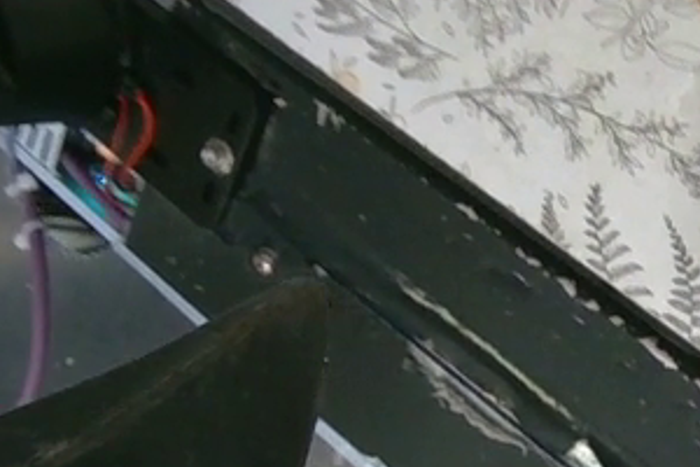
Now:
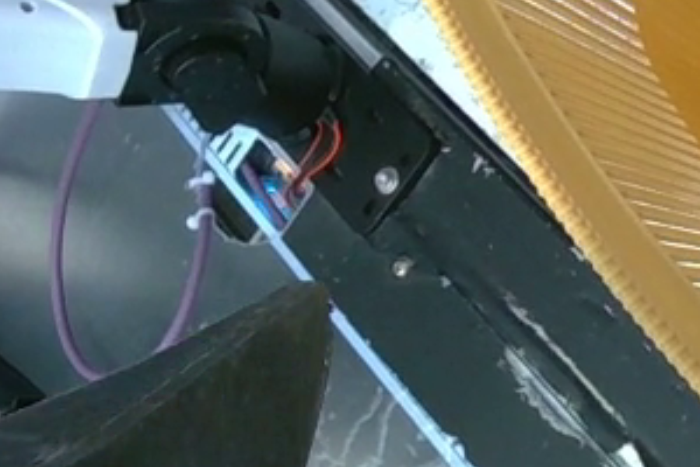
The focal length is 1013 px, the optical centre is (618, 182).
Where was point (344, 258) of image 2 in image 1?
[198, 259]
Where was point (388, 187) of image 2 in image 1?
[222, 165]
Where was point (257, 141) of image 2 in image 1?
[66, 127]
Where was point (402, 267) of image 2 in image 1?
[265, 261]
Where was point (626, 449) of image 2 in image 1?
[580, 449]
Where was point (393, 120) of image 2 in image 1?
[208, 76]
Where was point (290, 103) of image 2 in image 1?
[69, 84]
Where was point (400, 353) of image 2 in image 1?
hidden
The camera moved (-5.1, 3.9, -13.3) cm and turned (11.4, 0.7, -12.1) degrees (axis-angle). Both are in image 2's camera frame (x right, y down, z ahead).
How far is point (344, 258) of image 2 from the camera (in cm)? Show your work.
In image 1: (198, 259)
Lens distortion: small
Without the rotation = (198, 259) rotated by (-11.4, -0.7, 12.1) degrees = (143, 371)
Disparity in x = 143 − 344 = -201 px
Pixels from centre = 143 − 618 = -475 px
Depth = (focal length × move right − pixels from centre × move ahead) / disparity = (1013 × (-5.1) − (-475) × (-13.3)) / (-201) = (-5166.3 − 6317.5) / (-201) = -11483.8 / (-201) = 57.1 cm
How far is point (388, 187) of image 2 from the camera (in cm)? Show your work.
In image 1: (222, 165)
Lens distortion: small
Without the rotation = (222, 165) rotated by (-11.4, -0.7, 12.1) degrees = (196, 281)
Disparity in x = 196 − 388 = -192 px
Pixels from centre = 196 − 618 = -422 px
Depth = (focal length × move right − pixels from centre × move ahead) / disparity = (1013 × (-5.1) − (-422) × (-13.3)) / (-192) = (-5166.3 − 5612.6) / (-192) = -10778.9 / (-192) = 56.1 cm
